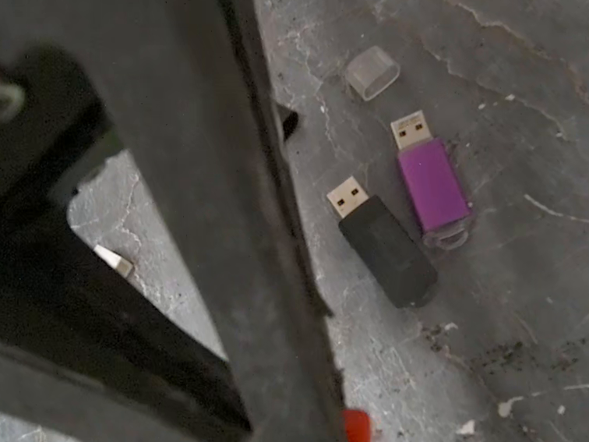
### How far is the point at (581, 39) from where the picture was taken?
The point at (581, 39) lies at roughly 20 cm from the camera.

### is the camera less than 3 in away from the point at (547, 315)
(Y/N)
N

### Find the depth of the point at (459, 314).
The distance from the camera to the point at (459, 314) is 17 cm.

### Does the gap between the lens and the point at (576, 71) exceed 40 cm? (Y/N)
N

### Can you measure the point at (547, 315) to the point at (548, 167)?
The 3D distance between the point at (547, 315) and the point at (548, 167) comes to 5 cm.

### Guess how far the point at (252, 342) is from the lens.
The camera sees the point at (252, 342) at a depth of 6 cm.

